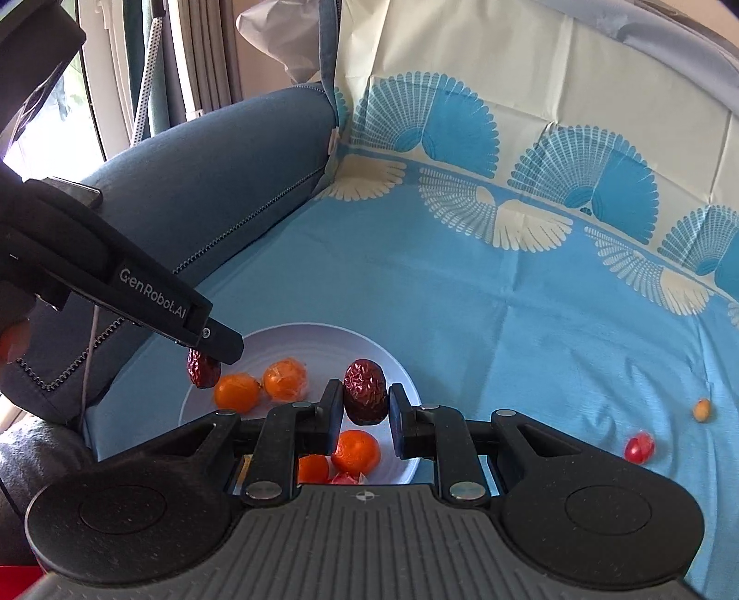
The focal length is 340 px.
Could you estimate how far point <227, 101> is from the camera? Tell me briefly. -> Looks like 31.0 inches.
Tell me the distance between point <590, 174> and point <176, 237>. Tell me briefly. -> Best guess: 22.6 inches.
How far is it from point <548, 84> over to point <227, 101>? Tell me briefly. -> Best guess: 32.0 inches.
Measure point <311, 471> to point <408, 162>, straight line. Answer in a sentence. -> That's roughly 19.5 inches.
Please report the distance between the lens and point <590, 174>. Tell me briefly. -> 16.6 inches.
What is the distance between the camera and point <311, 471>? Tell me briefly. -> Looks like 8.3 inches.
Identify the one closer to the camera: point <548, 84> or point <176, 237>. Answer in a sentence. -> Point <176, 237> is closest.
